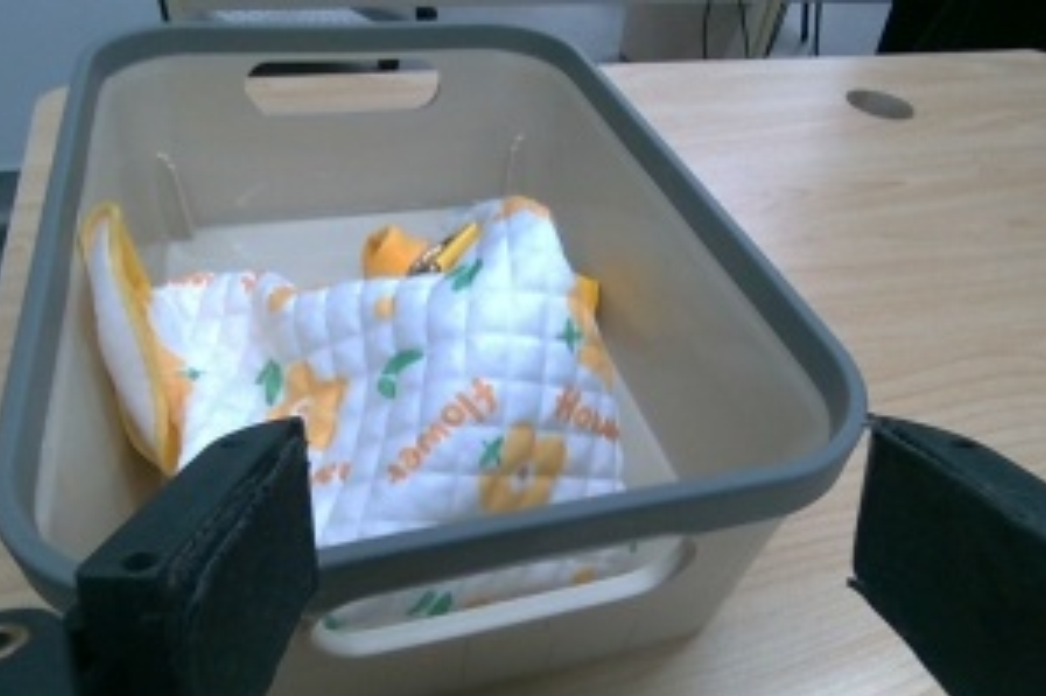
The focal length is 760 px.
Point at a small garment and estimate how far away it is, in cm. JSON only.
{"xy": [439, 365], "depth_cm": 18.5}
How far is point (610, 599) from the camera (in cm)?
18.1
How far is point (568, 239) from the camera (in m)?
0.34
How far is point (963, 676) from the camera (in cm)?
8.1
